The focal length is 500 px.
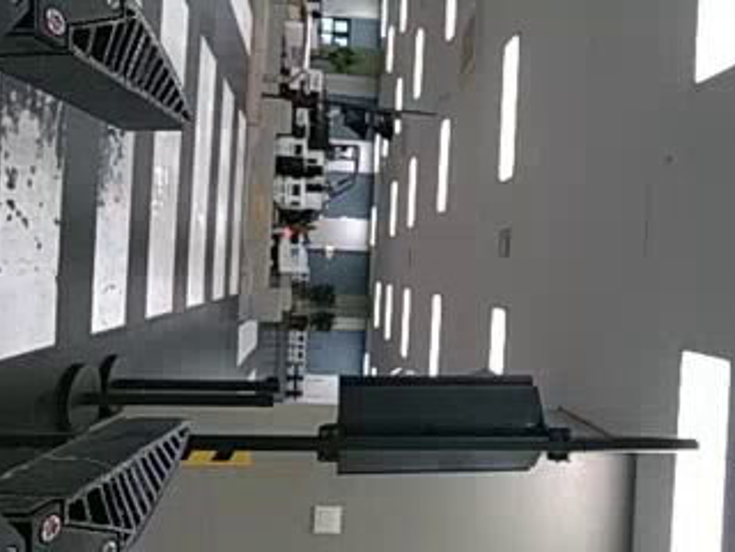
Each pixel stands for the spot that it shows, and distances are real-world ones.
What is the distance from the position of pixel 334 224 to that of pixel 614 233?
914.0 cm

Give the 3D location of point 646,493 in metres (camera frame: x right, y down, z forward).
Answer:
(1.330, 1.036, 2.334)

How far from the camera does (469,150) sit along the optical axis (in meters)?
5.532

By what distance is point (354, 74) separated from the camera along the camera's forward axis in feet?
37.147

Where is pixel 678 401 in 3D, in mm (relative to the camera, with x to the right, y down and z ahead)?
(1380, 556, 2168)

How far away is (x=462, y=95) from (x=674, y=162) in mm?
4017

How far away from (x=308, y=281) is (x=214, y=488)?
941.7cm

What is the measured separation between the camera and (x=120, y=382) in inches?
99.62

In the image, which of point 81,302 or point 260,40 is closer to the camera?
point 81,302

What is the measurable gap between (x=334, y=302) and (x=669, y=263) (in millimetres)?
9703

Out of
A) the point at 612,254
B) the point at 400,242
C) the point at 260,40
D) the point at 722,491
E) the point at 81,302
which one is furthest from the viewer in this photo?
the point at 400,242

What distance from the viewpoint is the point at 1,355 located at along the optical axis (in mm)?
1682

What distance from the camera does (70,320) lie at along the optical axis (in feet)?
7.017

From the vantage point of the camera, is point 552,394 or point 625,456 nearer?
point 625,456

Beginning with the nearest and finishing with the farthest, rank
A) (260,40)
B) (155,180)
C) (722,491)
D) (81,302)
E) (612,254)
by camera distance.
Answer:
(722,491)
(81,302)
(612,254)
(155,180)
(260,40)

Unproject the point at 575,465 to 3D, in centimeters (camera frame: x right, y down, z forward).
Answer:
(101.2, 92.4, 239.7)

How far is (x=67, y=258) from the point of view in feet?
6.872

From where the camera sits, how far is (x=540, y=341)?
3.557m

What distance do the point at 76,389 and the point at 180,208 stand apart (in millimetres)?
1822

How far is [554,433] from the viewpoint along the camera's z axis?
1661mm

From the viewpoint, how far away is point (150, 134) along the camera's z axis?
3014 millimetres

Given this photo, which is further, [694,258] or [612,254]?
[612,254]

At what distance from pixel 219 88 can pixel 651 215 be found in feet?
13.048
